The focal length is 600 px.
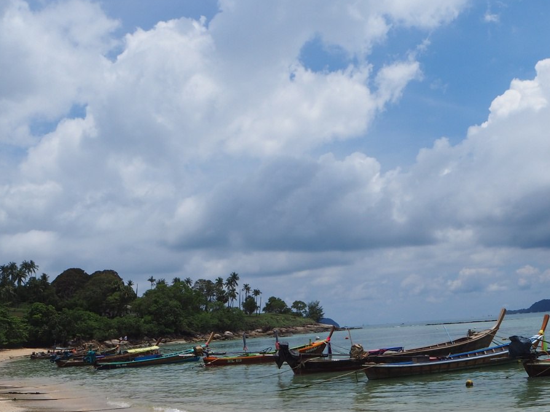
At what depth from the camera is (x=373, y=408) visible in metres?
20.3

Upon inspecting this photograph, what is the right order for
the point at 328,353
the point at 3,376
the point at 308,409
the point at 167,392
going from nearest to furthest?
the point at 308,409 → the point at 167,392 → the point at 328,353 → the point at 3,376

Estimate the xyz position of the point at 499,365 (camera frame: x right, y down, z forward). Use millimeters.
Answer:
(12552, 8945, 31867)

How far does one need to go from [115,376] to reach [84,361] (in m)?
17.8

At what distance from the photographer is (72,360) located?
200ft

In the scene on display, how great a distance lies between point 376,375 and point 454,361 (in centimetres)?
456

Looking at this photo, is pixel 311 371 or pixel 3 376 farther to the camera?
pixel 3 376

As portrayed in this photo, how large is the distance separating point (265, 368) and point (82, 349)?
44169mm

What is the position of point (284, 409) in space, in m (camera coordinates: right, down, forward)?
(0.40, 7.52, 21.78)

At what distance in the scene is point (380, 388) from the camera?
26.7 metres

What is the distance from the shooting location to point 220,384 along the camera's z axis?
112 feet

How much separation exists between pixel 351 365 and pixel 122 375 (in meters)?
20.4

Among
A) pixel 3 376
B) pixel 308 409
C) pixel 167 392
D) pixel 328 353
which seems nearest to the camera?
pixel 308 409

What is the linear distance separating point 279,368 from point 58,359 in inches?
1335

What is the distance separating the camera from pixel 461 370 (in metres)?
31.5

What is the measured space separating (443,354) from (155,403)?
1857 cm

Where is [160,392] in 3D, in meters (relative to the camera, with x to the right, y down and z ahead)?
(-5.70, 9.53, 30.81)

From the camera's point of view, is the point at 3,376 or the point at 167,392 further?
the point at 3,376

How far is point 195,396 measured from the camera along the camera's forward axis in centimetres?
2800

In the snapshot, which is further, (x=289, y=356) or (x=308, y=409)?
(x=289, y=356)

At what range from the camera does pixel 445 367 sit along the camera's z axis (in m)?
31.1

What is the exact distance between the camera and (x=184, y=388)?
32312 millimetres

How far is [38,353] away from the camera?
80.8 metres
